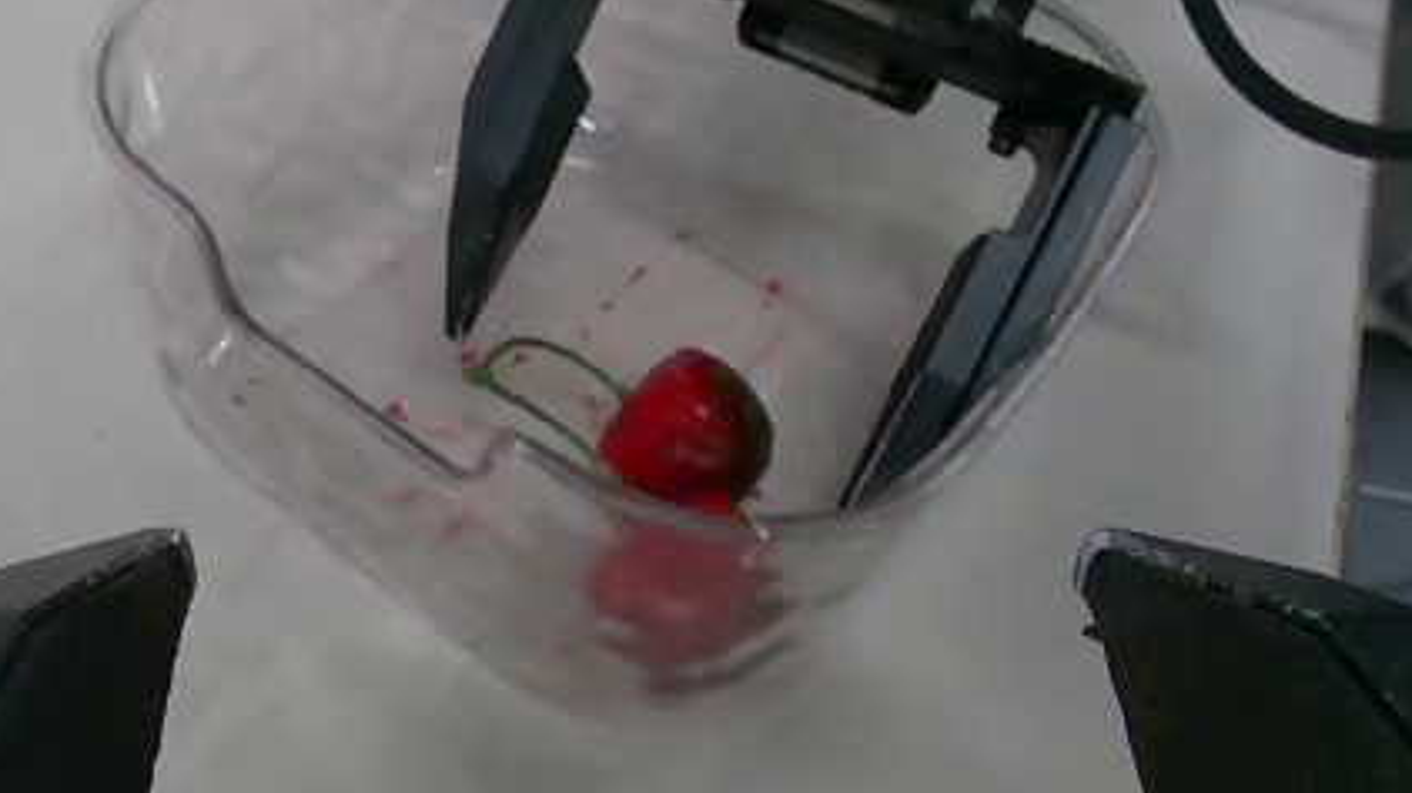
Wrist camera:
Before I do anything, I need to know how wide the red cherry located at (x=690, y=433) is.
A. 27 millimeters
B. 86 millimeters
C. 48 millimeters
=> A. 27 millimeters
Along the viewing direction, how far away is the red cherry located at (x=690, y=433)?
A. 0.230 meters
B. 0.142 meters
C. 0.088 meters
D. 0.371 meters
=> A. 0.230 meters
